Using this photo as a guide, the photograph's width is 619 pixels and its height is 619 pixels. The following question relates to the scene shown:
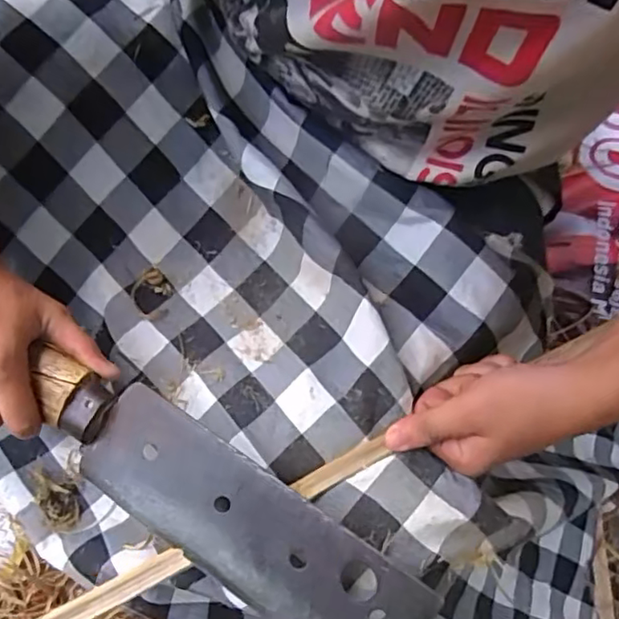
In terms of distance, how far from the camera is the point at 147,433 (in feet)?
1.165

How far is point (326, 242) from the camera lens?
1.350 feet

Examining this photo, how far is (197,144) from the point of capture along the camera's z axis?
0.465 metres

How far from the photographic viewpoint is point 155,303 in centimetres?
44.7

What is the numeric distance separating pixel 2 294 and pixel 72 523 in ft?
0.636

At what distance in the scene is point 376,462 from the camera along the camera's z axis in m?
0.379

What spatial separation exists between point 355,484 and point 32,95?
333 mm

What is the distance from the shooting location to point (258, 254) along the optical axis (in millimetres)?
453

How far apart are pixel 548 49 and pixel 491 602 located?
37.3cm

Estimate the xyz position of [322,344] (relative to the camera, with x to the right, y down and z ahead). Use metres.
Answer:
(0.007, 0.024, 0.409)

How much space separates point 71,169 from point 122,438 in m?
0.203

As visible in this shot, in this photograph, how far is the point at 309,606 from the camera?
33.1cm

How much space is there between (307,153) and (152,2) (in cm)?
16.3

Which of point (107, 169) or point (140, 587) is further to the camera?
point (107, 169)

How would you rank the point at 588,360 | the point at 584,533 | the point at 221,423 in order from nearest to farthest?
the point at 588,360 < the point at 221,423 < the point at 584,533

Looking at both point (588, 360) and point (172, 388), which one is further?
point (172, 388)

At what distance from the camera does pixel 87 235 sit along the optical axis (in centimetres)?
45.7

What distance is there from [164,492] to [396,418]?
149 millimetres

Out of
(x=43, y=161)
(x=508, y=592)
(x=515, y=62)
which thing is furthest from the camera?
(x=508, y=592)

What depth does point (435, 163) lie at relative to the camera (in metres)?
0.426

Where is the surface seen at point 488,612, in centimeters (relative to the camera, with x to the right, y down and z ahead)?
(13.3, 22.8, 45.7)

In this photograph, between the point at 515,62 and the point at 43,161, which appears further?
the point at 43,161

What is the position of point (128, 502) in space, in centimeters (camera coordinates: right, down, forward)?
(-10.8, 11.5, 35.1)
